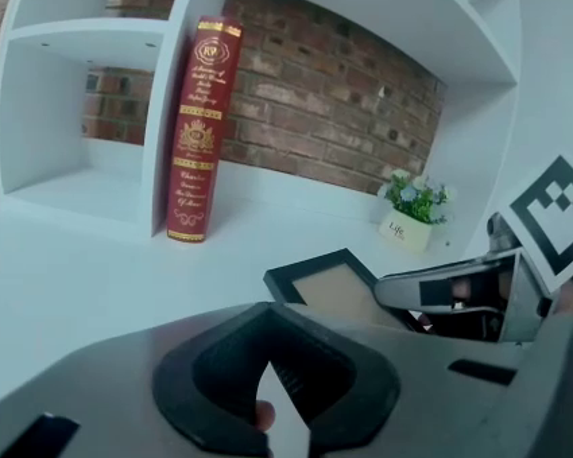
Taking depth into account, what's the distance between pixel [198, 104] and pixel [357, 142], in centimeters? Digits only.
49.9

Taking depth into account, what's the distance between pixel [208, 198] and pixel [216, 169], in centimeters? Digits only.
3.9

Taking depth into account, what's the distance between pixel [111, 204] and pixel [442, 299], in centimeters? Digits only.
41.2

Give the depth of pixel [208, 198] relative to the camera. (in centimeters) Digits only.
23.7

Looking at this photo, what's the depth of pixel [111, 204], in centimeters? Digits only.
24.8

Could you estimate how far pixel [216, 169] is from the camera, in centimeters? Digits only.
23.3

